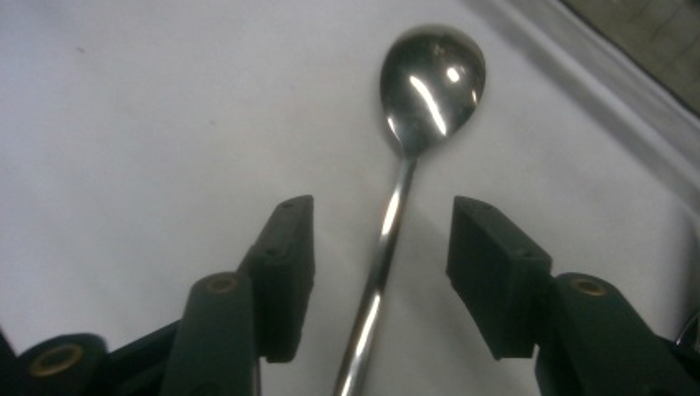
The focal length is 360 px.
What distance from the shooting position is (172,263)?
0.135m

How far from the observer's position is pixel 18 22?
15.0 centimetres

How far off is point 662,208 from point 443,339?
88 millimetres

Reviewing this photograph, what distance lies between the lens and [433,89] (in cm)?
13.1

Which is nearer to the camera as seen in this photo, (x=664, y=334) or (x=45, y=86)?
(x=664, y=334)

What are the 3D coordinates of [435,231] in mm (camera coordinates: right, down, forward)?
(31, 12, 128)

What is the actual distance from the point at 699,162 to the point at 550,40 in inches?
2.59

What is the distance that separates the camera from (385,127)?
13.4 cm

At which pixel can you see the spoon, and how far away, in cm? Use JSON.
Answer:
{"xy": [388, 223], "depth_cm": 12.9}

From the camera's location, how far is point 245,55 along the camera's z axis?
0.141 m

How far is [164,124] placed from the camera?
141mm

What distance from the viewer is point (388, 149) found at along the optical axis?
13.3 cm

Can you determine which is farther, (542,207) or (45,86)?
(45,86)

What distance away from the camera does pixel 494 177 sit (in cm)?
12.8

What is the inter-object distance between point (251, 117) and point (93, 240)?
0.078 m

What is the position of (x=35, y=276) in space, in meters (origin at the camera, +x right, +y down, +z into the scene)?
(-0.122, 0.030, 0.138)

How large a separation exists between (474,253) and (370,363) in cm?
6.4
